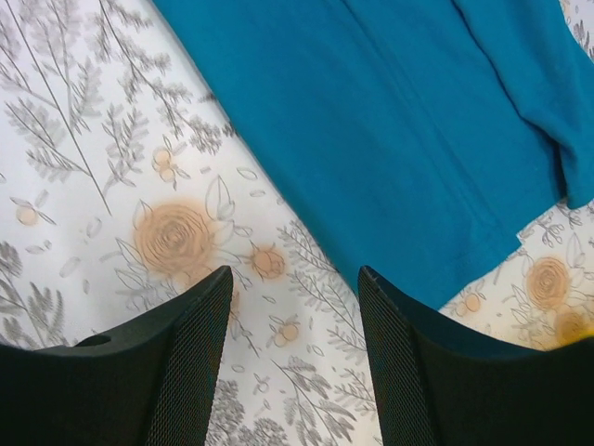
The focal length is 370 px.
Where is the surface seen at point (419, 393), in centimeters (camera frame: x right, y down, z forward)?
(2.5, 3.4, 7.4)

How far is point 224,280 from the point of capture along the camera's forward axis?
131mm

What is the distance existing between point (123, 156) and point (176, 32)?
0.252 ft

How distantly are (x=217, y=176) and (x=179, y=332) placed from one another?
0.470 ft

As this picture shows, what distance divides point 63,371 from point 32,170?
0.634 feet

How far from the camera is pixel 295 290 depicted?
0.23m

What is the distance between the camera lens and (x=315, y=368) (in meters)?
0.23

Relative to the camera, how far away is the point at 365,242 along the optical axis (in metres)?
0.23

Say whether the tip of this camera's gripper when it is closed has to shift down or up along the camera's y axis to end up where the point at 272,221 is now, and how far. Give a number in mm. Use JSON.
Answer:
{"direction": "up", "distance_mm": 22}

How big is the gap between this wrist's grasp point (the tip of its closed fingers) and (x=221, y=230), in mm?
81

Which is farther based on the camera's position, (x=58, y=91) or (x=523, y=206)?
(x=523, y=206)

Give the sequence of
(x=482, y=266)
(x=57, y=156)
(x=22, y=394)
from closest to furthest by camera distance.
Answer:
(x=22, y=394), (x=57, y=156), (x=482, y=266)

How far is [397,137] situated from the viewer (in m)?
0.23

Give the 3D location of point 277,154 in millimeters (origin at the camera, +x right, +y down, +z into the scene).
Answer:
(-12, -43, 220)

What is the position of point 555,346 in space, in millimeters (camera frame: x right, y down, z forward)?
(192, 88, 268)

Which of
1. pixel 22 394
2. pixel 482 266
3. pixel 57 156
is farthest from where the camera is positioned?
pixel 482 266

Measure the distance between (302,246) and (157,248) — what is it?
8.5 centimetres

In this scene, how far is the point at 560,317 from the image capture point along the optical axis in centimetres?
26.9

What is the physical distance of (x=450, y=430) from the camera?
64 mm

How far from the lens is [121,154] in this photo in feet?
0.67

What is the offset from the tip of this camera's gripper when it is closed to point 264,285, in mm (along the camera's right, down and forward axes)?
(-18, 16, 72)

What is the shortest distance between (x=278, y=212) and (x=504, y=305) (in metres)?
0.18

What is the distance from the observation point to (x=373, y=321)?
118 millimetres

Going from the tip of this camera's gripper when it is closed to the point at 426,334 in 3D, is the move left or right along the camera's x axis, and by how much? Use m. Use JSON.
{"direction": "right", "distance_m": 0.030}

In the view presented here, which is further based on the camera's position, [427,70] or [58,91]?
[427,70]

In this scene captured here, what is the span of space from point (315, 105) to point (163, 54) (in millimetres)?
93

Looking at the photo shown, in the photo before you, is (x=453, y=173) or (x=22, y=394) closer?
(x=22, y=394)
